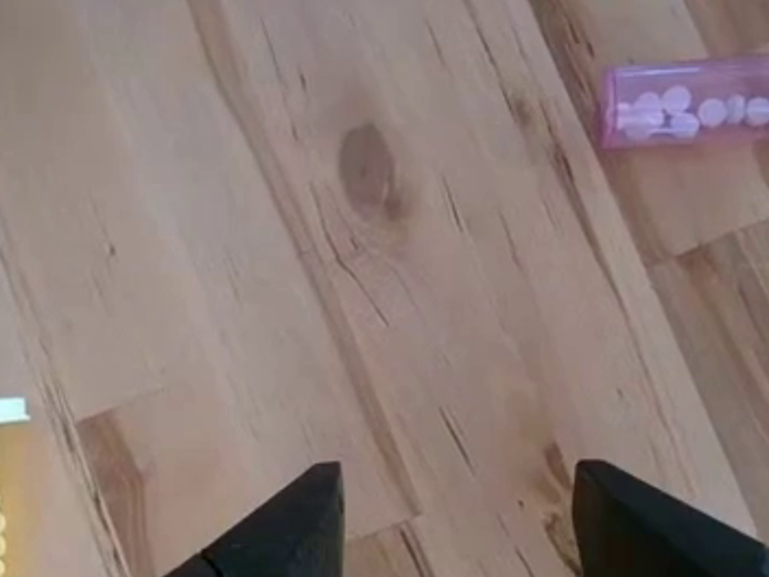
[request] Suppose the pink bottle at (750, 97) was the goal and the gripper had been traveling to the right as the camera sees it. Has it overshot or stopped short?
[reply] Stopped short
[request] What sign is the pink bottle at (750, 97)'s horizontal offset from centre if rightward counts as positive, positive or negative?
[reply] Positive
